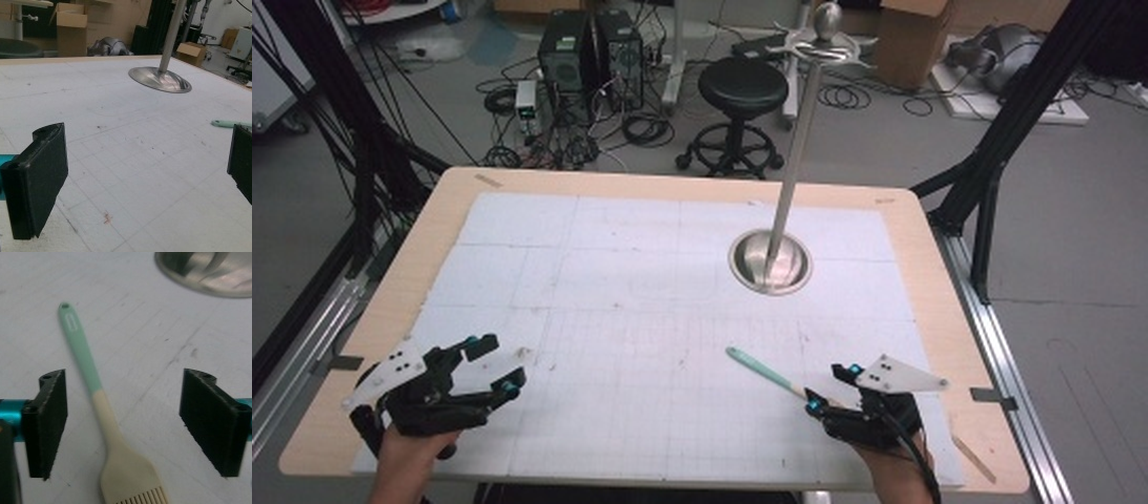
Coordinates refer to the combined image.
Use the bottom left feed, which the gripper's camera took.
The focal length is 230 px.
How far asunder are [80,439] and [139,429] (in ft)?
0.124

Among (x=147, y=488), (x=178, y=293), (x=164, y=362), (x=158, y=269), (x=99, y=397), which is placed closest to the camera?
(x=147, y=488)

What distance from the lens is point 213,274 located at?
0.839ft

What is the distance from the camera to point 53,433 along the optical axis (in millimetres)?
78

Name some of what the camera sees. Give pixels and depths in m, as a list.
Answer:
- brush (96, 383): 0.165 m

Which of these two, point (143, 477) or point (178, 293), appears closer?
point (143, 477)

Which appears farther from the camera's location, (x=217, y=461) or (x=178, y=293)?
(x=178, y=293)

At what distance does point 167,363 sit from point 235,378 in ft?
0.165

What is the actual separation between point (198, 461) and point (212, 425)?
66 millimetres

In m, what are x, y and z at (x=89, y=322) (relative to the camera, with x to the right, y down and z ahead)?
(-0.033, -0.050, 0.203)

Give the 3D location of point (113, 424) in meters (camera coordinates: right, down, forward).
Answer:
(-0.008, 0.030, 0.147)

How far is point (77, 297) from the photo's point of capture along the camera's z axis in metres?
0.225

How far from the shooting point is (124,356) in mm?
183

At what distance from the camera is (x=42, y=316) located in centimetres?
20.4

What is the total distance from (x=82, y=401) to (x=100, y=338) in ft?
0.205

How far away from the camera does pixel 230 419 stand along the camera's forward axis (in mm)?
74

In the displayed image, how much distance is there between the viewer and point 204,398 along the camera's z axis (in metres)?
0.087

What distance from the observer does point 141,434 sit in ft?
0.477
